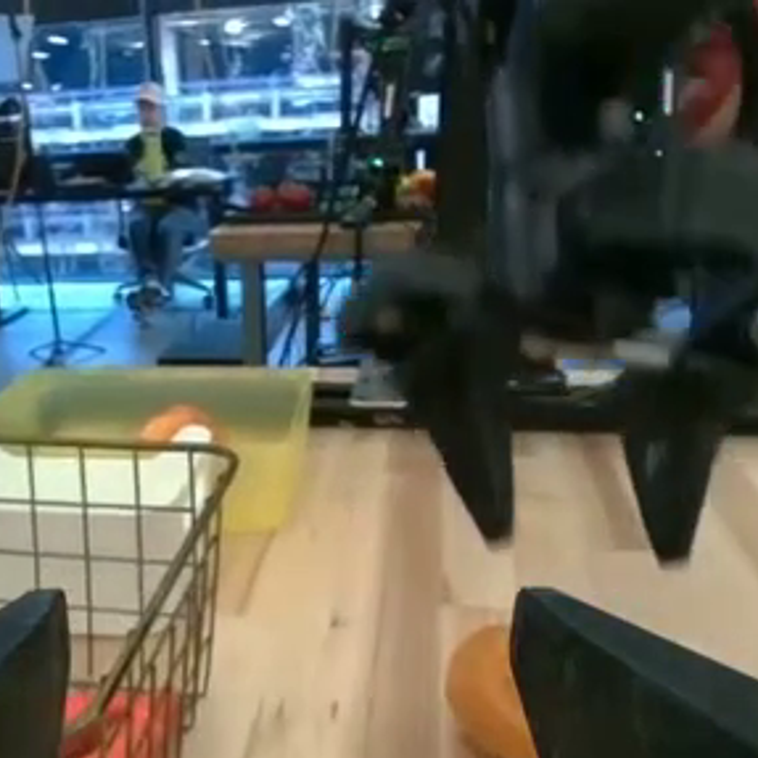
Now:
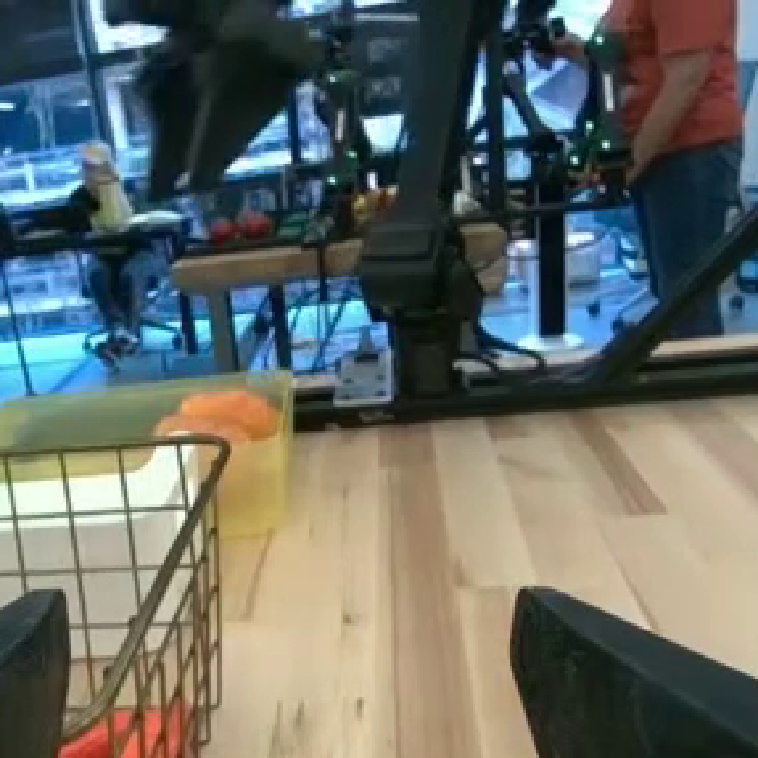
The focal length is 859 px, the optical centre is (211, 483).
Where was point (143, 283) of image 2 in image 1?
[181, 239]
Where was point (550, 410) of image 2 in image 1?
[560, 431]
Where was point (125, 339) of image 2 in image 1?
[157, 291]
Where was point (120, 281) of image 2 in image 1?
[157, 235]
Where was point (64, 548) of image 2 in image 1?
[76, 535]
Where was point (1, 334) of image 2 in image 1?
[33, 275]
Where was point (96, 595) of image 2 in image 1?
[102, 581]
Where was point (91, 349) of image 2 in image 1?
[122, 300]
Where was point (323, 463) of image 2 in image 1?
[332, 462]
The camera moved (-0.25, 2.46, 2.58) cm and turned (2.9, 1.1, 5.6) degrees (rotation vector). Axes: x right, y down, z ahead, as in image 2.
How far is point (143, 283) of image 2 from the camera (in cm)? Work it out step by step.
Match in image 1: (181, 239)
Lens distortion: small
With the camera's turn undone = (181, 239) rotated by (-2.9, -1.1, -5.6) degrees = (144, 290)
Shift in y = 290 - 283 = 7 px, too small to triangulate
Depth by eye ≈ 403.4 cm
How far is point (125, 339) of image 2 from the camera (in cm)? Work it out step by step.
Match in image 1: (157, 291)
Lens distortion: small
With the camera's turn undone = (157, 291) rotated by (-2.9, -1.1, -5.6) degrees = (125, 343)
Shift in y = 343 - 339 = 4 px, too small to triangulate
Depth by eye ≈ 406.0 cm
